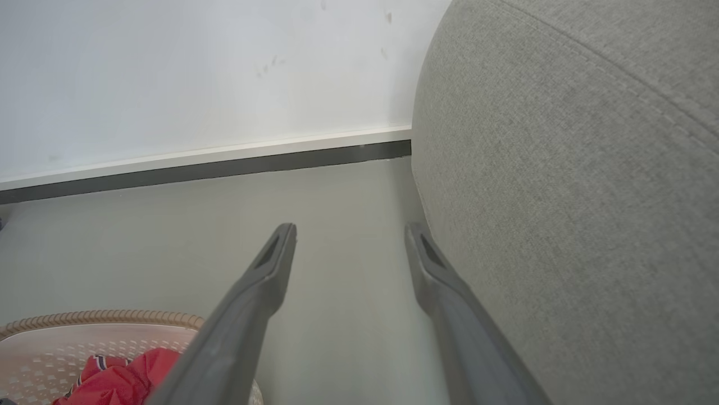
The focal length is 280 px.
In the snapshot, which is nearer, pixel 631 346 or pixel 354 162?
pixel 631 346

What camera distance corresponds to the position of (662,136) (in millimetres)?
94

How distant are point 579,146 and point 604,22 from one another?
0.220ft

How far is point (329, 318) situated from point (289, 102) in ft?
1.170

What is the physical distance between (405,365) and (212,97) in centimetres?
50.5

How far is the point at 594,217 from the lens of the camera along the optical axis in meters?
0.112

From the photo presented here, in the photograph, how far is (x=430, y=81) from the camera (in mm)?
270

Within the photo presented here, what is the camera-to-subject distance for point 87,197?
0.589 meters

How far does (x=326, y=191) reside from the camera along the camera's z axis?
52.9 centimetres

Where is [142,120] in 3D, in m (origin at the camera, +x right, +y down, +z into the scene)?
(-0.389, -0.186, 0.474)

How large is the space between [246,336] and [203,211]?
54.7 cm

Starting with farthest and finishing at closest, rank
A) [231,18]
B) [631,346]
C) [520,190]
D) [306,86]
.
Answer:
[306,86]
[231,18]
[520,190]
[631,346]

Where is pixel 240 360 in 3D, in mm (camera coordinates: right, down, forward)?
(-28, 32, 63)

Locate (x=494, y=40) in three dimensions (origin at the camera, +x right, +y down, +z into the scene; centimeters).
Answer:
(9.1, -12.6, 18.4)

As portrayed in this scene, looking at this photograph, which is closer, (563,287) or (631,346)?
(631,346)

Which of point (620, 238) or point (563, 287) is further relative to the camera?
point (563, 287)

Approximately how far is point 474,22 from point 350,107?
290 mm

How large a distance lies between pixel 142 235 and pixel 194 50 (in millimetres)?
347

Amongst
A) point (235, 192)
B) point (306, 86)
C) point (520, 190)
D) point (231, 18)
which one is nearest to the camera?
point (520, 190)

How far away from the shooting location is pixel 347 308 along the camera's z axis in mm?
388

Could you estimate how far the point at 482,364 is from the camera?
5.8cm

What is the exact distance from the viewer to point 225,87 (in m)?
0.438

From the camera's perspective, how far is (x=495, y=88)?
17.7cm
